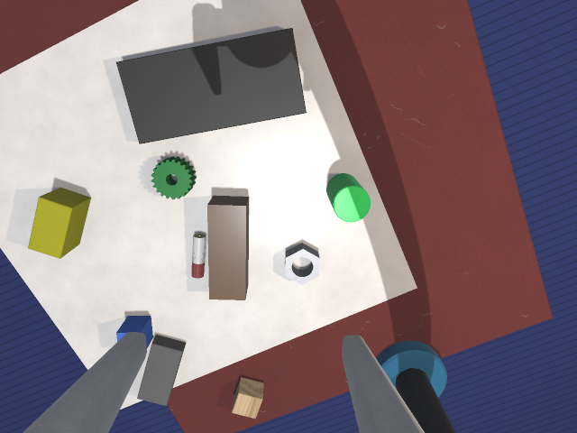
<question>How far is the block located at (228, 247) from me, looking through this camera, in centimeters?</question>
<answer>That's 43.6 centimeters.</answer>
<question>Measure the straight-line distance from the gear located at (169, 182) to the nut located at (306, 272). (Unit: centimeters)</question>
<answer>Roughly 18.3 centimeters in a straight line.</answer>
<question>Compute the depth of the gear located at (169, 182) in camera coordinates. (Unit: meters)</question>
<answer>That's 0.437 meters.</answer>
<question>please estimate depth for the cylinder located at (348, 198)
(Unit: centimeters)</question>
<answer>The depth is 39.5 centimeters.</answer>
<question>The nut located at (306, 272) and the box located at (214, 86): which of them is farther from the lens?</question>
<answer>The nut is farther.</answer>
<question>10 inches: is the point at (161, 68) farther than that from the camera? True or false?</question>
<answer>True.</answer>
